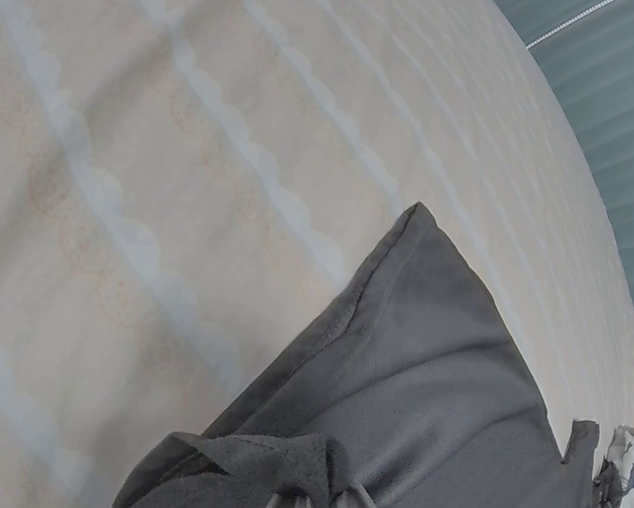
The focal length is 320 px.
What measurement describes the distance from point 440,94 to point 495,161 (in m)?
0.104

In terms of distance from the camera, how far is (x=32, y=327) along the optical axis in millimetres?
93

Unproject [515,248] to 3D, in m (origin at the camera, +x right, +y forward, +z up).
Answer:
(0.217, 0.316, 0.014)

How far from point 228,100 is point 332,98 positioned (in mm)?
78

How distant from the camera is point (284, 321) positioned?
0.491ft

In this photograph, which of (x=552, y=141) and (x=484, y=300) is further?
(x=552, y=141)

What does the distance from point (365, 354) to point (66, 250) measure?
0.146 metres

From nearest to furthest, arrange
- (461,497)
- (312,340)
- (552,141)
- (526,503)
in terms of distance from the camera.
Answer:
(312,340) → (461,497) → (526,503) → (552,141)

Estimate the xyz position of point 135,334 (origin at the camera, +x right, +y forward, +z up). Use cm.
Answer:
(-7.3, 11.4, -3.0)

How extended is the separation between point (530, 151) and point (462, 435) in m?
0.474

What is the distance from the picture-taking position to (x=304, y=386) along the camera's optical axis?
135 mm

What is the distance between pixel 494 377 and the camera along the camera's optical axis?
0.706 ft

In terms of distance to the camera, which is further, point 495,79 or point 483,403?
point 495,79

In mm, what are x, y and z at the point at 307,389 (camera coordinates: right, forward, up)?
(-4, 135, -62)

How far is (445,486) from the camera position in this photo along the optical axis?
166 millimetres

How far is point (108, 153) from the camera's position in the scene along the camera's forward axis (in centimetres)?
12.8

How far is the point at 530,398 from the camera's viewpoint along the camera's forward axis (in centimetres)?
24.3

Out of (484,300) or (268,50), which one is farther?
(484,300)

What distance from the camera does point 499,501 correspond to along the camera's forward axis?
0.195 metres

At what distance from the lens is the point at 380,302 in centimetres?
17.5

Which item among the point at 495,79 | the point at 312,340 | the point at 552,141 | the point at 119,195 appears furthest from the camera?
the point at 552,141

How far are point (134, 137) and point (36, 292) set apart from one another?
0.267 feet

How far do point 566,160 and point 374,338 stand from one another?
2.611 ft
